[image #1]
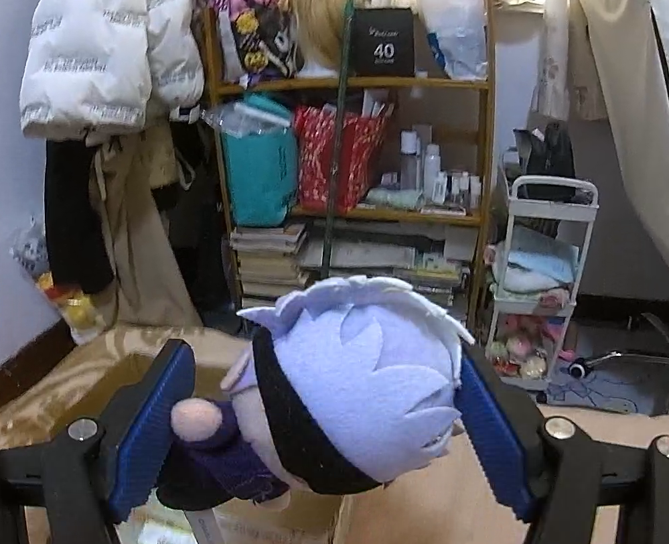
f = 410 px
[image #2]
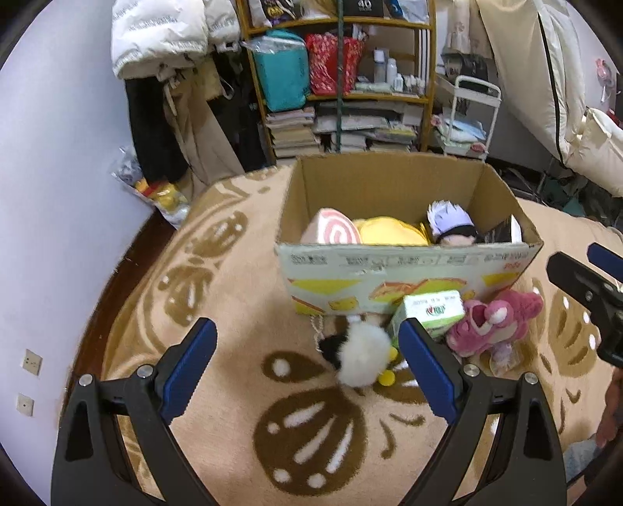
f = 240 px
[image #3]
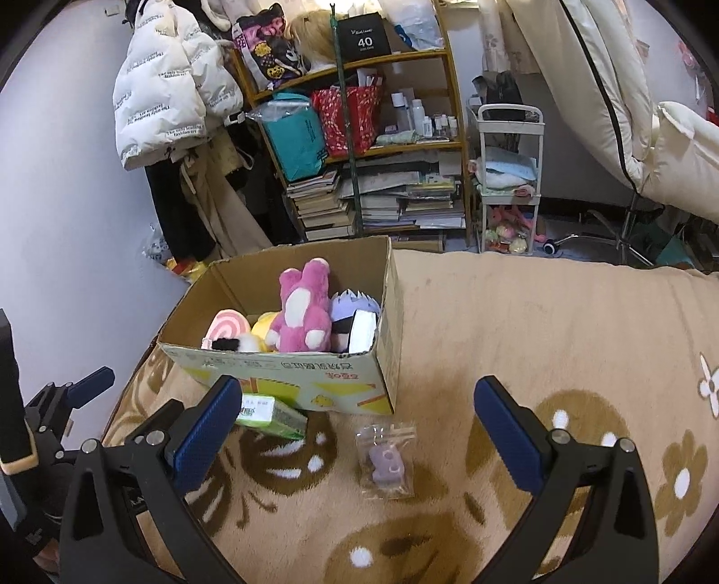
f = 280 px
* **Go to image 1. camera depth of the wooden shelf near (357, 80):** 864 mm.
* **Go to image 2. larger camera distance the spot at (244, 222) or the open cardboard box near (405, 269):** The spot at (244, 222).
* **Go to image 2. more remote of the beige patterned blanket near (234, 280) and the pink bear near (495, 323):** The beige patterned blanket.
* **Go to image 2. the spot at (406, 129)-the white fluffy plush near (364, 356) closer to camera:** The white fluffy plush near (364, 356).
